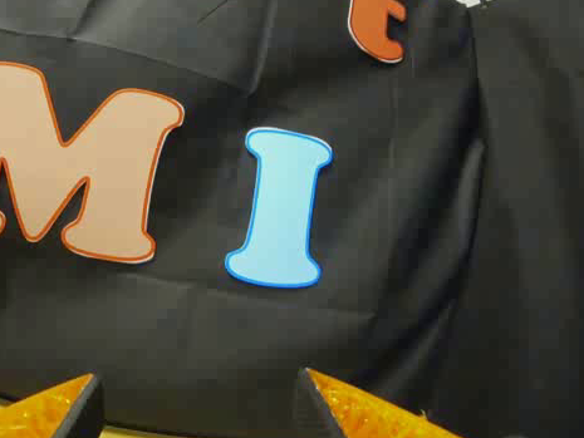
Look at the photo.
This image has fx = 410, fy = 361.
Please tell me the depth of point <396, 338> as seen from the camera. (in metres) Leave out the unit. 0.753
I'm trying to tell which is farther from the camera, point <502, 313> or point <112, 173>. point <502, 313>
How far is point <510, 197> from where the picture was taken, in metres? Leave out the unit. 0.840
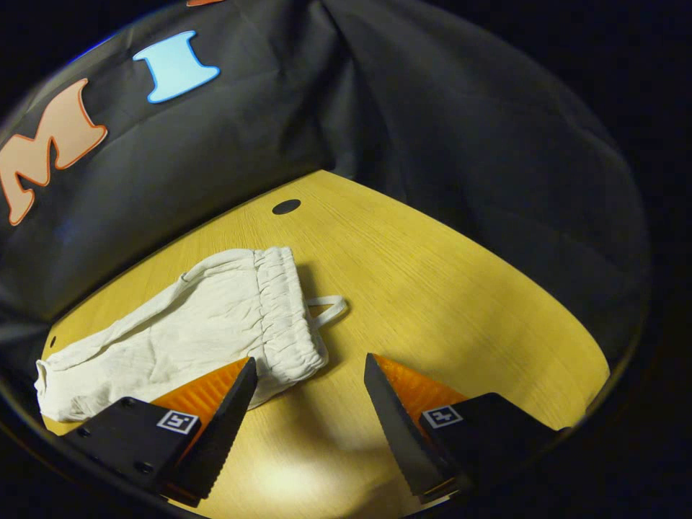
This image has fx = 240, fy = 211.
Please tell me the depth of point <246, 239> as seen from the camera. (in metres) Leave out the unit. 0.347
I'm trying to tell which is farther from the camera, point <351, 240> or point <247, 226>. point <247, 226>
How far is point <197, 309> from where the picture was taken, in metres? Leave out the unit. 0.195
